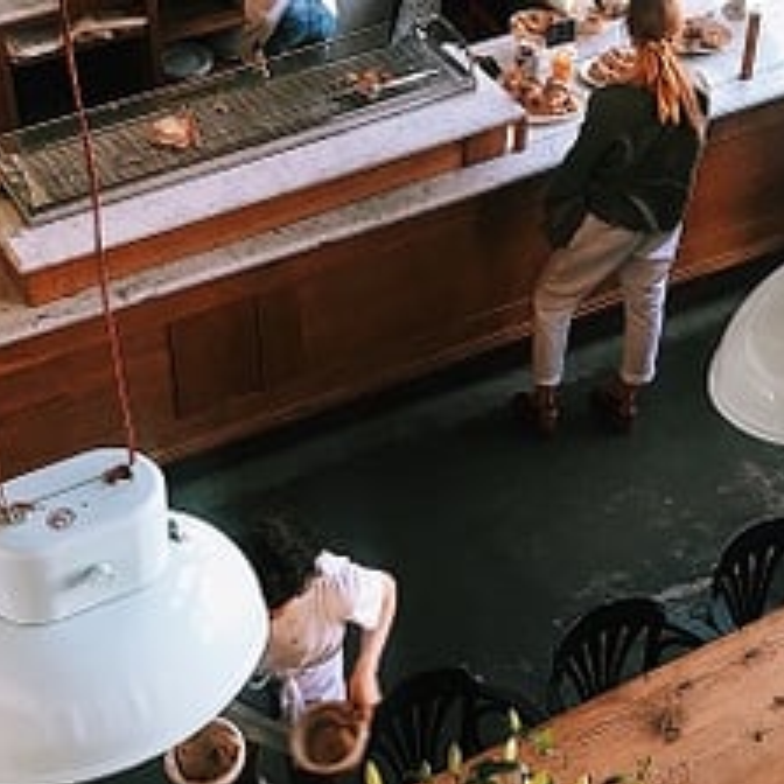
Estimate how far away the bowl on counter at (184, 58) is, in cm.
652.0
